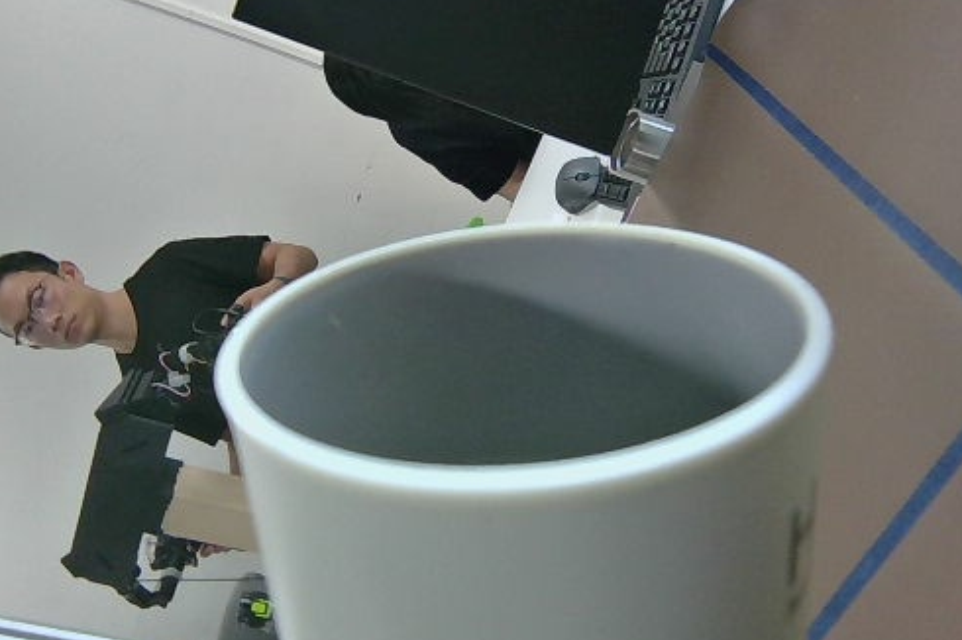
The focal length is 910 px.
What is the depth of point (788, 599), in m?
0.105
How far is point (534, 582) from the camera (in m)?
0.086
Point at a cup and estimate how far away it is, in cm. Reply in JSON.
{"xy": [529, 444], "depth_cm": 14.8}
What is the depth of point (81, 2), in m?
2.448
